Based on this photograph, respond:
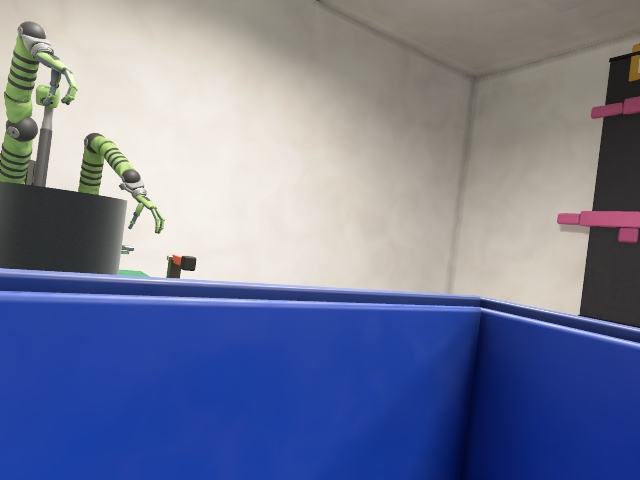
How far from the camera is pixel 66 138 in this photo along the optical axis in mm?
2601

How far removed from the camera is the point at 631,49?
3.386 meters

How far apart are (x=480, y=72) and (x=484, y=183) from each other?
44.57 inches

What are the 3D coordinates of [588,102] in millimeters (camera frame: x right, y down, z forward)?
(2214, -1134, 3611)

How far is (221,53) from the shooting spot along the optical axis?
121.46 inches

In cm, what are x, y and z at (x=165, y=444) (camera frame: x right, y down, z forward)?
(-5.8, 7.7, 16.6)

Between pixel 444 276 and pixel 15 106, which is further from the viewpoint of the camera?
pixel 444 276

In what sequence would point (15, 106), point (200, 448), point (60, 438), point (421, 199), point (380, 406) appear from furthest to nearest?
point (421, 199) → point (15, 106) → point (380, 406) → point (200, 448) → point (60, 438)

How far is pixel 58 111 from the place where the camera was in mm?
2570

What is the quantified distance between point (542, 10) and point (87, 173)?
10.799 feet

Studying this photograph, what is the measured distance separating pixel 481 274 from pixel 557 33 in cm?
216.0

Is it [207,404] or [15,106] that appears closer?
[207,404]

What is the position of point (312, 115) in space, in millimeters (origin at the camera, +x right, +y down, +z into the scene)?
(-60, -1004, 3530)

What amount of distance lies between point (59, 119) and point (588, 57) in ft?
13.132

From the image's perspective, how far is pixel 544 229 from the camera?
3.803m

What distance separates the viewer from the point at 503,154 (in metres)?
4.215

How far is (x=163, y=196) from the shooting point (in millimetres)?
2931

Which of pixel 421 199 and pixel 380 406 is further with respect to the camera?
pixel 421 199

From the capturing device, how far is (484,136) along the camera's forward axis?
441.6 cm

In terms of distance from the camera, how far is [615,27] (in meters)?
3.335

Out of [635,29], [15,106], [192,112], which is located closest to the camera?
[15,106]

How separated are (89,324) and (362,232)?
377.6 cm

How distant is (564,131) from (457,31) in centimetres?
125.0
